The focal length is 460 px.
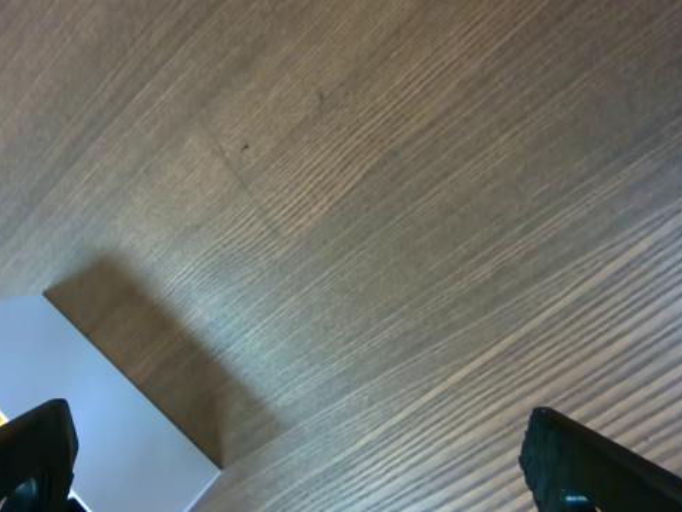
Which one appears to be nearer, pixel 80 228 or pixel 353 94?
pixel 353 94

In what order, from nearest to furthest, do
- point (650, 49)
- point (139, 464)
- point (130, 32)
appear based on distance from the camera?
point (650, 49) → point (139, 464) → point (130, 32)

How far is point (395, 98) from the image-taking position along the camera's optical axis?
26.7cm

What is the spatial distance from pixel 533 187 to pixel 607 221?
1.58 inches

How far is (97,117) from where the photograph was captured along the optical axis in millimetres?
310

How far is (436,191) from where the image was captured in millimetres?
266

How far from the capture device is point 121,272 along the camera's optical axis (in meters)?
0.32

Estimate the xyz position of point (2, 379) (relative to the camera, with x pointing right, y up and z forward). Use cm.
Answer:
(-19.5, -7.1, 25.0)

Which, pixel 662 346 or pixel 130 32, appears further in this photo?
pixel 130 32

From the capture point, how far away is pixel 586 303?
0.25m

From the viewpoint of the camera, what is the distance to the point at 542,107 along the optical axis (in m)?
0.25

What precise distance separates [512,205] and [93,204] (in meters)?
0.28

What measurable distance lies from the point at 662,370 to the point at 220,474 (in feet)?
0.89

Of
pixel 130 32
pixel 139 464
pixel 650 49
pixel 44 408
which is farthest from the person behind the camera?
pixel 130 32

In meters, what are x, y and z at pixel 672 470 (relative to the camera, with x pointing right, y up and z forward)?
(0.171, -0.111, 0.251)

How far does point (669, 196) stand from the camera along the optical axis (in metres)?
0.24

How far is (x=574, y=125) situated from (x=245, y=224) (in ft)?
0.64

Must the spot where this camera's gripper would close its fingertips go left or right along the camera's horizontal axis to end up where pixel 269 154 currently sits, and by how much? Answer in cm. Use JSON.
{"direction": "left", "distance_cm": 3.8}

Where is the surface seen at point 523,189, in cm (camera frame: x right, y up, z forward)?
(9.8, 3.6, 25.6)

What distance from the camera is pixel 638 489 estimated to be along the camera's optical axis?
69 mm

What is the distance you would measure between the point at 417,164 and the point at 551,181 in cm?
7.1

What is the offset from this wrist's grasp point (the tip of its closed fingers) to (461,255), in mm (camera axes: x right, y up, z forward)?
(74, 35, 171)

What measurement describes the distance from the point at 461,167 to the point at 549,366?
0.12 m

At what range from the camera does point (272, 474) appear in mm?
300

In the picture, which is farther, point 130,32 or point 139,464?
point 130,32

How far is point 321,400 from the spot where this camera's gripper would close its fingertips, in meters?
0.20

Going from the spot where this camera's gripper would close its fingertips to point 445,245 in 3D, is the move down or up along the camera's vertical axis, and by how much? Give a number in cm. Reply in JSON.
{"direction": "up", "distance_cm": 4.1}
